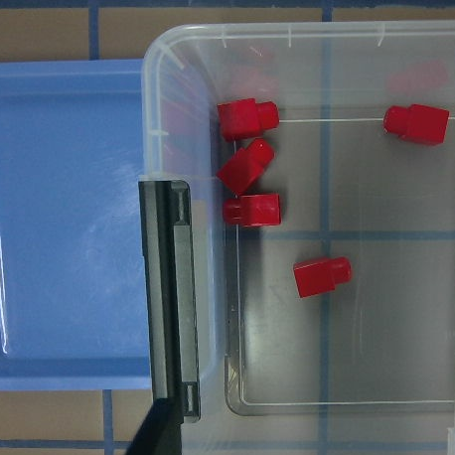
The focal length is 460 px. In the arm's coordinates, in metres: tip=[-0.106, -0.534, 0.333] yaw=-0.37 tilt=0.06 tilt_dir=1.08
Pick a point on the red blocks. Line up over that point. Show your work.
Red blocks: at (321, 275)
Spot straight below the gripper: (295, 281)
Error right in the picture ≈ 0.027 m
Error up in the picture ≈ 0.006 m
Picture right, in the arm's axes = (cos(yaw), sin(yaw)) = (cos(-0.37), sin(-0.37)) = (0.932, -0.362)
Picture up, in the arm's axes = (-sin(yaw), cos(yaw)) = (0.362, 0.932)
Move = error right × picture right + error up × picture up = 0.027 × (0.932, -0.362) + 0.006 × (0.362, 0.932) = (0.027, -0.004) m
Goal = tip + move = (-0.106, -0.534) + (0.027, -0.004) = (-0.079, -0.538) m
Distance to move = √(0.027² + (-0.004)²) = 0.027 m
Lined up before the move (within 0.02 m)? 0.027 ≥ 0.02, so no
